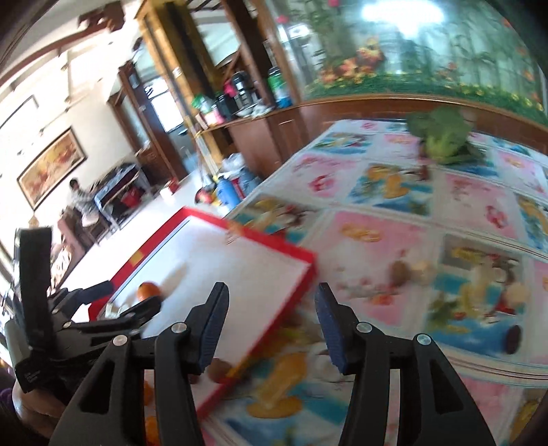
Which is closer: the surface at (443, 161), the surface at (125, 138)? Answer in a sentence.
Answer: From the camera's viewpoint, the closer of the surface at (443, 161) and the surface at (125, 138) is the surface at (443, 161).
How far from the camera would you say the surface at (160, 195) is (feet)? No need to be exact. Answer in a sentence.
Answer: The surface at (160, 195) appears at a camera distance of 11 feet.
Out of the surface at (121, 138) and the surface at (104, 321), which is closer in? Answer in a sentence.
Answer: Between the surface at (121, 138) and the surface at (104, 321), the one closer to the camera is the surface at (104, 321).
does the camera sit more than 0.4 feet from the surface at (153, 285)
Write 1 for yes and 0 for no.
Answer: 1
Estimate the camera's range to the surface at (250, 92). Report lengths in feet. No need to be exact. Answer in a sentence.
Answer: Measured from the camera, the surface at (250, 92) is 5 feet away.
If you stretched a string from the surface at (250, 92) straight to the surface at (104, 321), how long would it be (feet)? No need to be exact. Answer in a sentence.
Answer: The distance separating the surface at (250, 92) and the surface at (104, 321) is roughly 6 feet.
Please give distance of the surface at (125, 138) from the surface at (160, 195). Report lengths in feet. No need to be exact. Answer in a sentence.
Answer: The distance from the surface at (125, 138) to the surface at (160, 195) is 7 feet.
